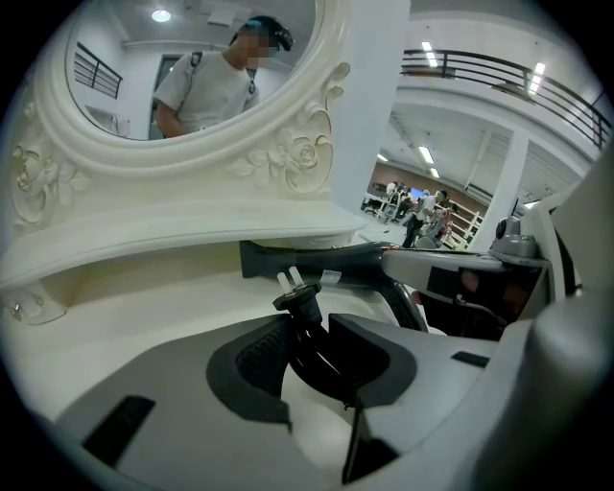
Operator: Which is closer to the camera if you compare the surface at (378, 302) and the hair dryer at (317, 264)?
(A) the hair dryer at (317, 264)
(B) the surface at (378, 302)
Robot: A
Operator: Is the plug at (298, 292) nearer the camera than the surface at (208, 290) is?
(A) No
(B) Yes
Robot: B
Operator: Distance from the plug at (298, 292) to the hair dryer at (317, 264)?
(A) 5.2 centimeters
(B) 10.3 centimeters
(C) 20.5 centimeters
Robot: B
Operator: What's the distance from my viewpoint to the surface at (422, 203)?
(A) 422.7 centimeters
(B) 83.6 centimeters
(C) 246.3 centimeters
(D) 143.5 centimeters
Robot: C
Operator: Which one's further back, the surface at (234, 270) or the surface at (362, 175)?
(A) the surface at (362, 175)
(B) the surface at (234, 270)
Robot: A
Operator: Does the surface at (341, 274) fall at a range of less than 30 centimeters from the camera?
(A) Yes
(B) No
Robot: A
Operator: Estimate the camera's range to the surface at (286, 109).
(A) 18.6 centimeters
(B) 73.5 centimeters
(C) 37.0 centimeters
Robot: A
